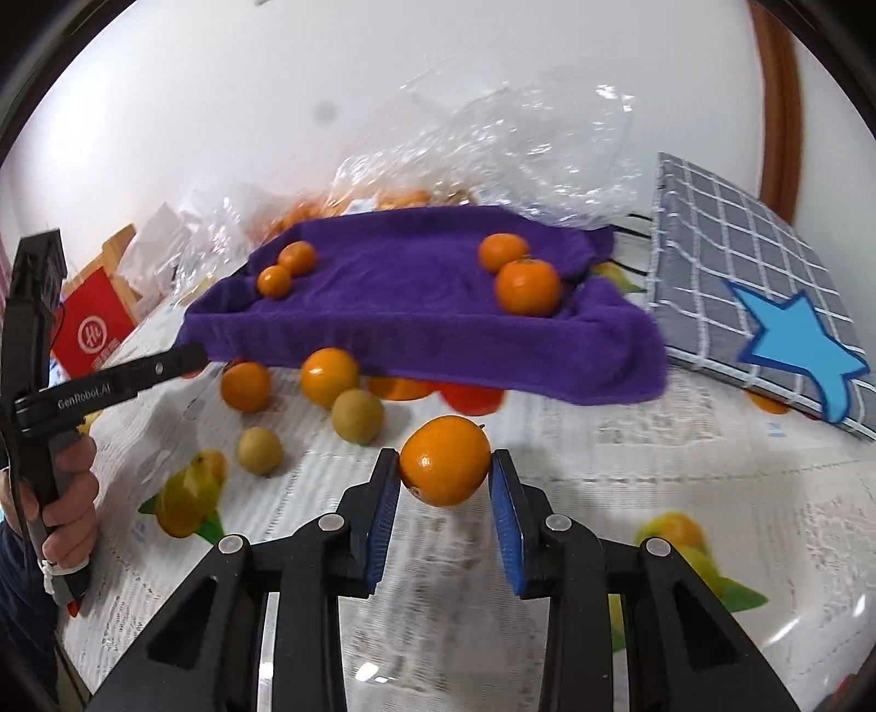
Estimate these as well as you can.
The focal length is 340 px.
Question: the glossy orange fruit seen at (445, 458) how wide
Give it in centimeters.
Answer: 3.2 cm

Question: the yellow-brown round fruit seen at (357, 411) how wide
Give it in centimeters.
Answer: 2.6 cm

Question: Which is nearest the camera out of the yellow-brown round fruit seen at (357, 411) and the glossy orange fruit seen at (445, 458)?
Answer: the glossy orange fruit

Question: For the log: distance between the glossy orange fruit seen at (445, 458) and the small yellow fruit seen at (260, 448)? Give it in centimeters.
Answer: 10.6 cm

